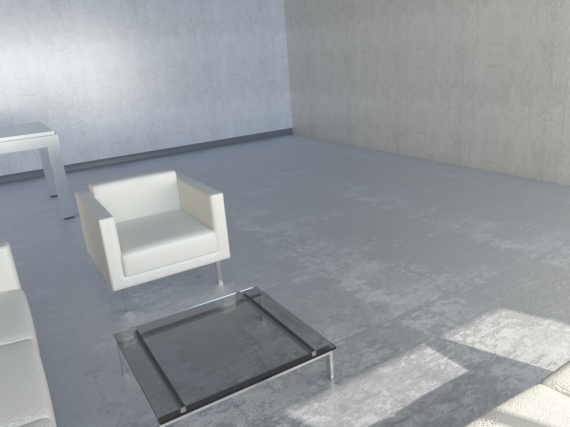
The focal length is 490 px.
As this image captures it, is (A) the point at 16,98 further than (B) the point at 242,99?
No

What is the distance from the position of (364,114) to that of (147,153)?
10.7 feet

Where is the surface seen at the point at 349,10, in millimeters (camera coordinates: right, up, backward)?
(877, 2767, -6733)

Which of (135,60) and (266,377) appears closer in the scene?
(266,377)

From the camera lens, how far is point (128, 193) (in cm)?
333

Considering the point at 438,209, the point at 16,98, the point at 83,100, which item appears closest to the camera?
the point at 438,209

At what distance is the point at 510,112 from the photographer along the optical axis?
500 cm

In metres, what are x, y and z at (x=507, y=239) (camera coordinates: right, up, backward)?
(1.59, -0.19, -3.53)

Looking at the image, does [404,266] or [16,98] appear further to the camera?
[16,98]

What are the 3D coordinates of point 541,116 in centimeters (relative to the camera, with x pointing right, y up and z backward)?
(246, 93, -473)

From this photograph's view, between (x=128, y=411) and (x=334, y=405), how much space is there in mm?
869

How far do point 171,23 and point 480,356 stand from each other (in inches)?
257

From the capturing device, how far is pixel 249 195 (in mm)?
5125

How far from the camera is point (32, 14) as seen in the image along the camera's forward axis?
629 centimetres

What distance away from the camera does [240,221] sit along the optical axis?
172 inches

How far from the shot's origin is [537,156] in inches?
191

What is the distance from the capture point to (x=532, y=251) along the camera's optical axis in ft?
10.9

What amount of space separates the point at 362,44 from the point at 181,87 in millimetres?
2766

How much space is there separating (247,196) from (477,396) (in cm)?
344

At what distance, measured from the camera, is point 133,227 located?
3.21 metres

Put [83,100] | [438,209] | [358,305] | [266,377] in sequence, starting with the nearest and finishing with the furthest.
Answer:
[266,377] < [358,305] < [438,209] < [83,100]

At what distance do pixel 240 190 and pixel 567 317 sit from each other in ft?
11.5

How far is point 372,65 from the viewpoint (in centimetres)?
659
